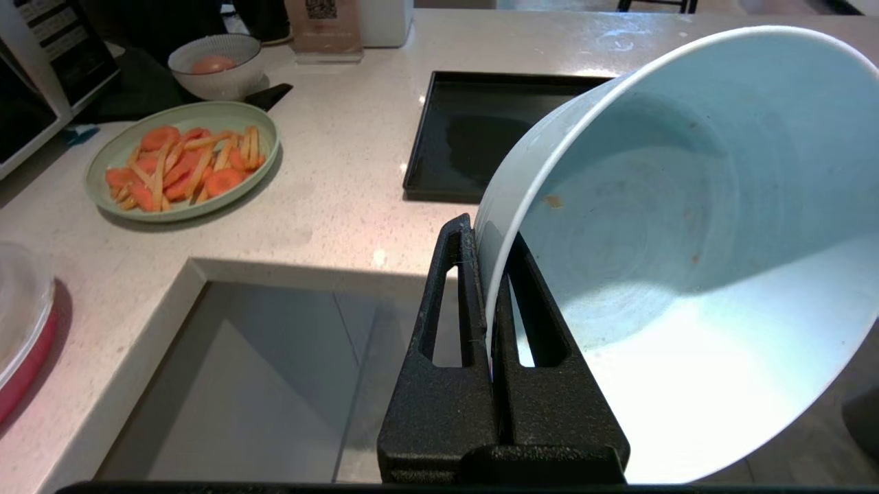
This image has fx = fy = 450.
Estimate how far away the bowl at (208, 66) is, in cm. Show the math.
True span ≈ 11.2 cm
Endpoints: (169, 66), (262, 66)
Span in the image = 262 - 169 = 93 px
Distance from the camera = focal length * true span / span in the image = 450 * 11.2 / 93 = 54.2 cm
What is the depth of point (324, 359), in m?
0.86
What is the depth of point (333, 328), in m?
0.90
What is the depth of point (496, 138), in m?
0.52
